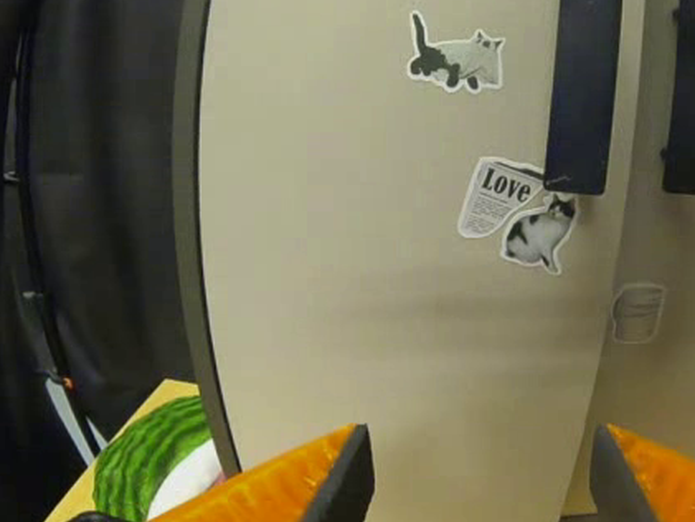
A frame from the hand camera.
Prompt: Figure out whether the spot at (271, 284) or the spot at (484, 56) is nearer the camera.
Response: spot at (484, 56)

Prompt: Depth of the spot at (365, 230) from the viewer? I need it in cm.
Response: 23.6

Prompt: How far back from the lens is the spot at (651, 137)? I need it in cm.
Response: 21.7

